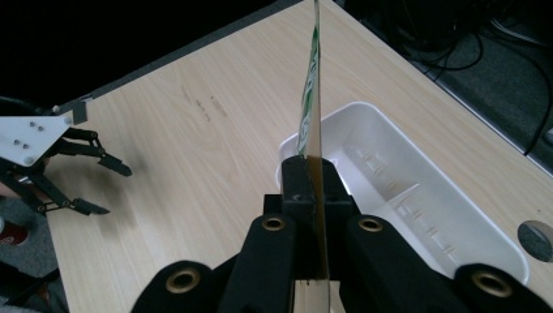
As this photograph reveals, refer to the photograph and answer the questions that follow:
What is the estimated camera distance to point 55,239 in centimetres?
37.9

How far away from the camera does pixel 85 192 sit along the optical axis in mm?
408

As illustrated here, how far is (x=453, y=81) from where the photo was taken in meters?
1.31

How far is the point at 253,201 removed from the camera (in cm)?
38.4

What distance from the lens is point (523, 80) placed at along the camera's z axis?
128.3 centimetres

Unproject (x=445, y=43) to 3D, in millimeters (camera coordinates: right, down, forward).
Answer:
(822, -547, 1366)

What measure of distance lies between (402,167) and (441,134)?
0.13 metres

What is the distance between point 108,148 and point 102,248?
156 millimetres

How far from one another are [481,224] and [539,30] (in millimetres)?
1687

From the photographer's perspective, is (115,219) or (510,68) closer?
(115,219)

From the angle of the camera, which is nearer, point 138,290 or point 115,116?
point 138,290

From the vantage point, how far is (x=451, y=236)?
313mm

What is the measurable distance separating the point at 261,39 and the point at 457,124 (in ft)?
1.18

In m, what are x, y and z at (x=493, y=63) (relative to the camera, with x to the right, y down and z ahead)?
(1.036, -0.443, 1.339)

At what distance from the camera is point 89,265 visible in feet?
1.18

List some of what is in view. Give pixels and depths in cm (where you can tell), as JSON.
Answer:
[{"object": "tray", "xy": [418, 196], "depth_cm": 32.9}, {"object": "packet", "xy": [313, 78]}]

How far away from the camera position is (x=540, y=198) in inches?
14.22
